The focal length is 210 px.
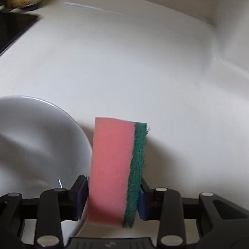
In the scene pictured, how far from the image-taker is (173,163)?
0.857 feet

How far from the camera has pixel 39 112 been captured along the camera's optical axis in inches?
7.93

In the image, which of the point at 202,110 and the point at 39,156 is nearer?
the point at 39,156

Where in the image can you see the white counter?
[144, 65]

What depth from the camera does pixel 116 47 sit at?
365mm

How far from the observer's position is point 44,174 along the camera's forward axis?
214mm

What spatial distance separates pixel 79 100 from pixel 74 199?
20.9 centimetres

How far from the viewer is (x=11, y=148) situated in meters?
0.21

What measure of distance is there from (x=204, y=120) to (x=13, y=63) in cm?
32.1

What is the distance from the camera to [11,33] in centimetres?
34.0

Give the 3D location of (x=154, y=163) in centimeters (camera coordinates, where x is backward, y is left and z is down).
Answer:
(-25.7, -3.8, 4.8)

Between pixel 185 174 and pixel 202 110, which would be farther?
pixel 202 110

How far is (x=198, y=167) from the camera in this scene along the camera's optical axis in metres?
0.26

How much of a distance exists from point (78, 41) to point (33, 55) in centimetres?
8.5

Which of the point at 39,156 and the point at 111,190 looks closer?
the point at 111,190

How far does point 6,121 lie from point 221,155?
28.4 centimetres

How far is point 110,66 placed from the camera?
335 millimetres

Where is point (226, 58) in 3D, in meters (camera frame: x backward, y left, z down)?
(-0.309, -0.170, -0.110)
